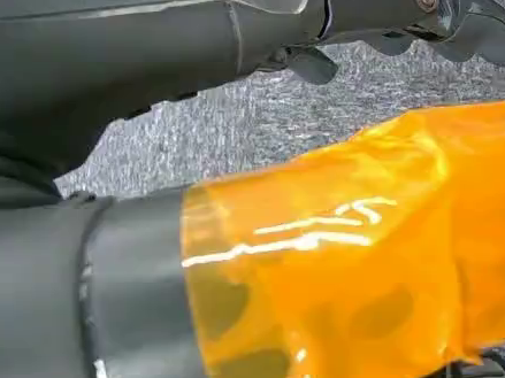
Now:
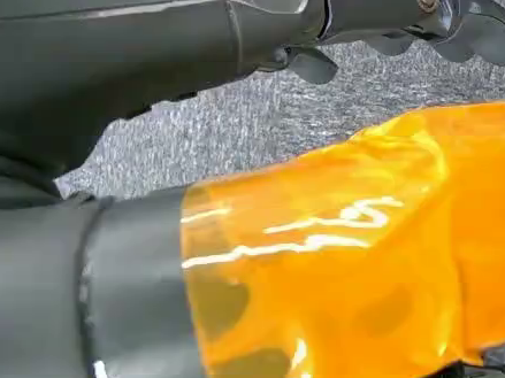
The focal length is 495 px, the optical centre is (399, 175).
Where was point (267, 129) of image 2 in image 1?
[244, 136]
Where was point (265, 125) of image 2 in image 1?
[242, 133]
